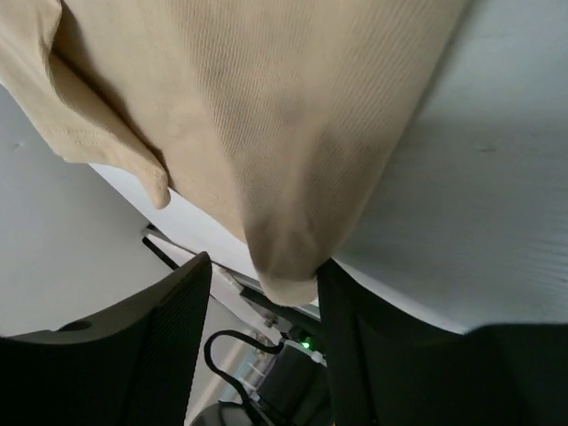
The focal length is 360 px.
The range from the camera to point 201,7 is 3 inches.
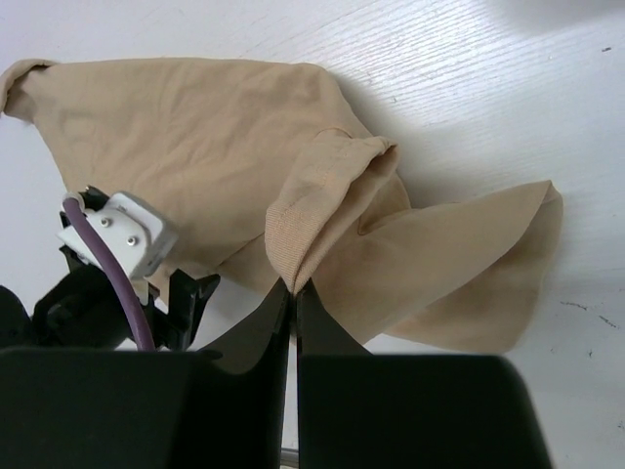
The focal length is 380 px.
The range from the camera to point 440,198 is 11 inches.
